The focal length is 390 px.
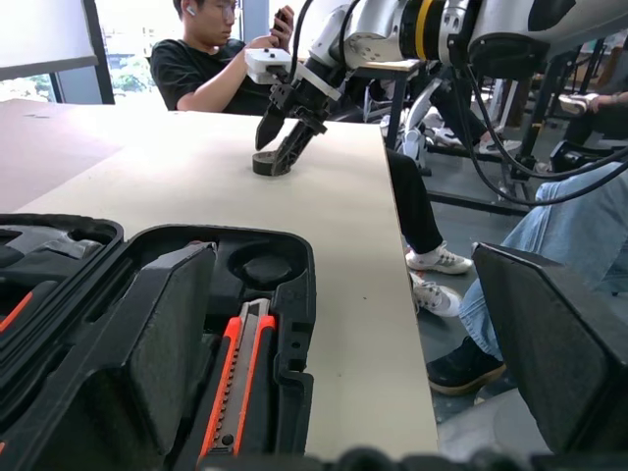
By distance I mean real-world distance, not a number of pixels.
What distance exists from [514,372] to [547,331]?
0.60 inches

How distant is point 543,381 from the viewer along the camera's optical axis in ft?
0.238

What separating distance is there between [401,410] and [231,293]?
123 mm

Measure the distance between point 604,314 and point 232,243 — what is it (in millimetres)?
259

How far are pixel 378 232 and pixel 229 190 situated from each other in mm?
177

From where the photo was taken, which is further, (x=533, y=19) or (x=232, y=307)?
(x=533, y=19)

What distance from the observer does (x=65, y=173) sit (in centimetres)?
46.6

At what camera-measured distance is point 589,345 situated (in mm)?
62

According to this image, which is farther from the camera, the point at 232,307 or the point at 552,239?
the point at 552,239

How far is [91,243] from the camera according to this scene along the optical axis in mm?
281

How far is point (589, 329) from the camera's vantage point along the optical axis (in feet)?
0.205

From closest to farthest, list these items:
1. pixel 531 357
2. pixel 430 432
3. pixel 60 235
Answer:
pixel 531 357 → pixel 430 432 → pixel 60 235

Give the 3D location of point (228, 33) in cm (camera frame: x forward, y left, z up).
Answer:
(107.1, 23.8, 56.6)

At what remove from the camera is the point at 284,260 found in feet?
0.965

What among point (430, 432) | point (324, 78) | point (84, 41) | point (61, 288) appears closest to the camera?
point (430, 432)

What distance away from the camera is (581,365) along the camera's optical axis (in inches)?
2.49

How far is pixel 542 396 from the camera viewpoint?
0.073 m

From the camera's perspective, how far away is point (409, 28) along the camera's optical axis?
36.7 centimetres

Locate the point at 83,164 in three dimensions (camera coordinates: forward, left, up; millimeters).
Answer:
(494, 295, 93)

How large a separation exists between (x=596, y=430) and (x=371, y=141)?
61.3cm

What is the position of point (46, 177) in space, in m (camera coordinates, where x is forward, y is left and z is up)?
(0.454, 0.316, 0.071)

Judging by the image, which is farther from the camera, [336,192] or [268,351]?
[336,192]

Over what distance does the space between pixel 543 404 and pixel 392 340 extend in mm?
179
